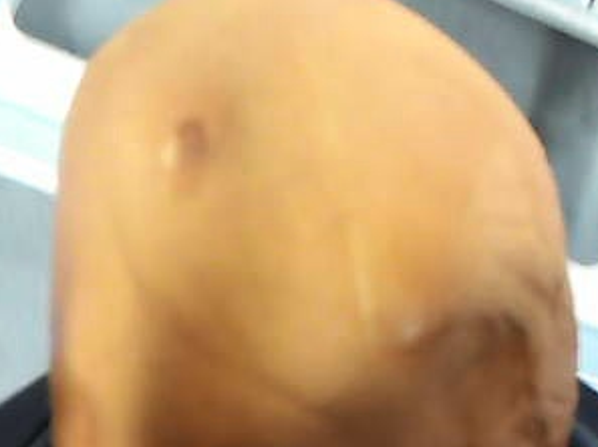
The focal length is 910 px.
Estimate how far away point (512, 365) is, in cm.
8.7
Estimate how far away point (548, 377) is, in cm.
9.2
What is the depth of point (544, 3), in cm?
36.1
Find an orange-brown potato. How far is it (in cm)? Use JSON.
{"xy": [313, 373], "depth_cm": 7.7}
